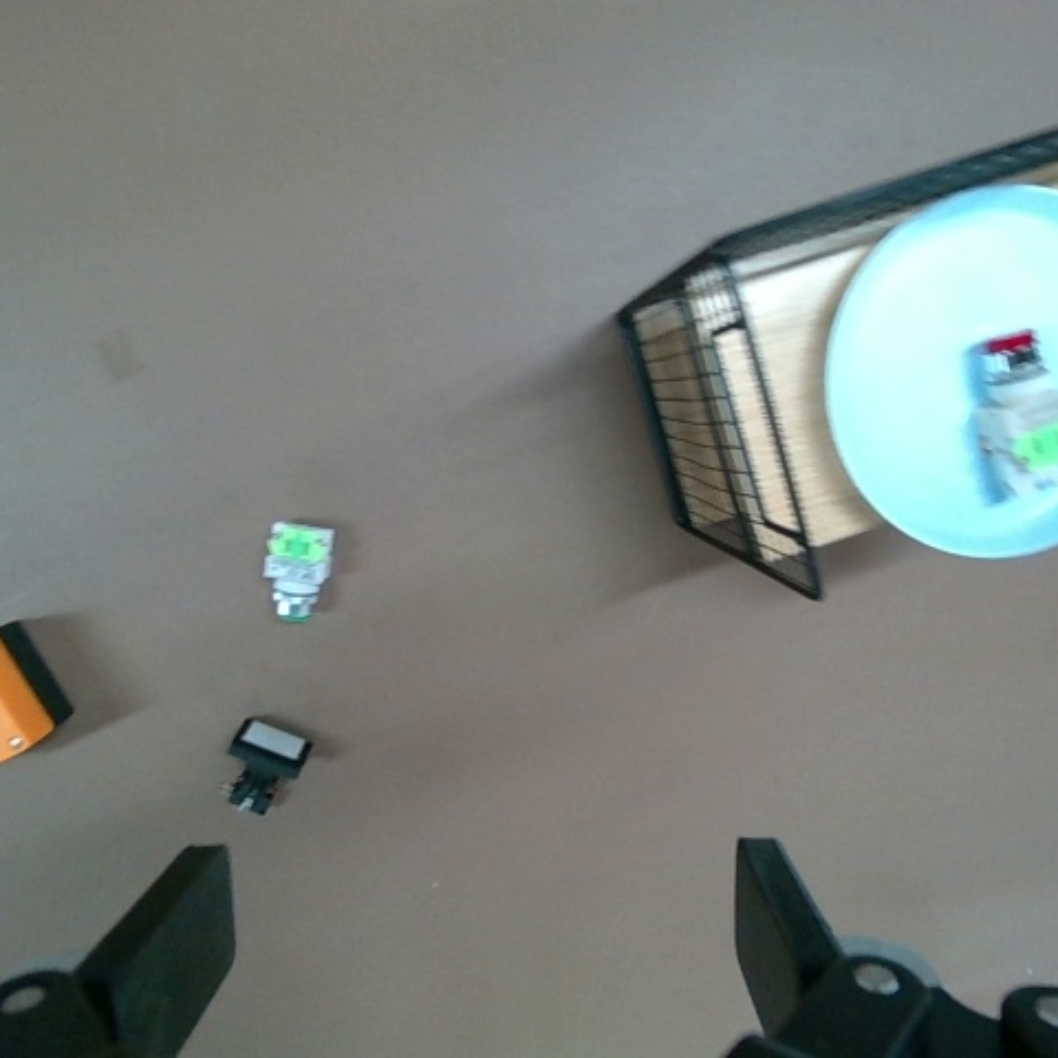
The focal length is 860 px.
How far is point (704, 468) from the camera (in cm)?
50.6
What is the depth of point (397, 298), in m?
0.569
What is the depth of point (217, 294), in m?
0.559
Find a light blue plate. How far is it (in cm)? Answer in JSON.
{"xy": [992, 263], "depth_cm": 43.3}
